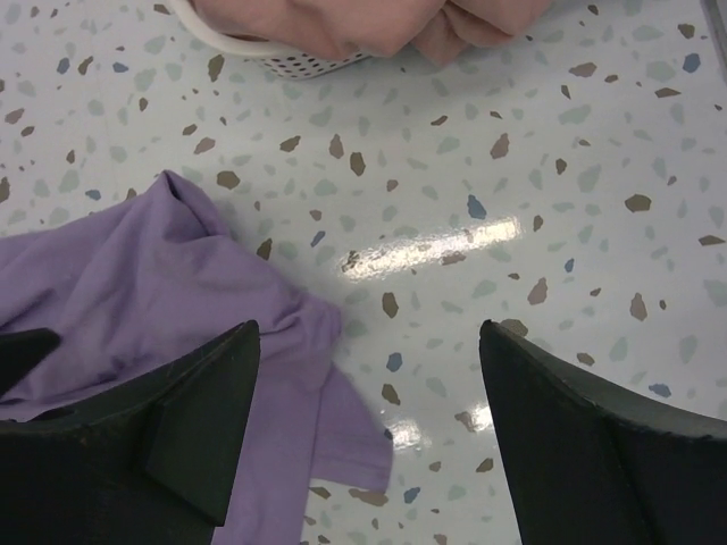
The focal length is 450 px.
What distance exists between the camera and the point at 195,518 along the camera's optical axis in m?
0.096

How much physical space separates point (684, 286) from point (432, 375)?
20.2cm

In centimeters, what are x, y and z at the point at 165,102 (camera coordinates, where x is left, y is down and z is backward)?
(18.4, -15.7, -39.3)

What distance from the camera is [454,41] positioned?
1.046 feet

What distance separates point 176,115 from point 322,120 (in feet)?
0.432

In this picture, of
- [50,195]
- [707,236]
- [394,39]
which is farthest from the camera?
[50,195]

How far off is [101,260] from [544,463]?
14.14 inches

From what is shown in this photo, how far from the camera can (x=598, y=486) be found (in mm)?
72

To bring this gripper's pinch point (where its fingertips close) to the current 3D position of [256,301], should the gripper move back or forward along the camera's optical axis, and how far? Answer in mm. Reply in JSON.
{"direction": "forward", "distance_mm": 162}

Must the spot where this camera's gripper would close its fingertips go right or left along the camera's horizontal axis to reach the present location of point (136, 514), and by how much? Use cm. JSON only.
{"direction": "left", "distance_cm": 3.8}

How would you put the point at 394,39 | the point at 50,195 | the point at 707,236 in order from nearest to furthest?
the point at 394,39 → the point at 707,236 → the point at 50,195

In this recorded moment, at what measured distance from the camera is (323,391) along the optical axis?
1.183 ft

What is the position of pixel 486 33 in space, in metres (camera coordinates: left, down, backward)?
(-0.076, -0.163, -0.294)

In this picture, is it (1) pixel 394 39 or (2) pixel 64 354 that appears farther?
(2) pixel 64 354

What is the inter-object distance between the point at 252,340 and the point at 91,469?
0.079 meters

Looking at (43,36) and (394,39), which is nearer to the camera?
(394,39)

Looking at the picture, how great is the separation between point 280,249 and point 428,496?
23.0 centimetres

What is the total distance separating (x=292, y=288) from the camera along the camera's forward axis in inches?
12.70

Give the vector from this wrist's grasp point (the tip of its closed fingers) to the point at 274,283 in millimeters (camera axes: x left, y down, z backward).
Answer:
(68, -15, -166)

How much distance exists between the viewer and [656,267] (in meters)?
0.338

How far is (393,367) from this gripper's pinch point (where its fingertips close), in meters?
0.213

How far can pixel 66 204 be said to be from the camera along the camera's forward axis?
15.68 inches

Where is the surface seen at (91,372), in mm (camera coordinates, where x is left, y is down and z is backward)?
(229, 76, -360)

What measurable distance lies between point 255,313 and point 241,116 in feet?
0.601

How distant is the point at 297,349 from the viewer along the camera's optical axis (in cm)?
31.0

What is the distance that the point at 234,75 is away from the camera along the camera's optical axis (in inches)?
15.24

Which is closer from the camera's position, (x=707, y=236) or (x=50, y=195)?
(x=707, y=236)
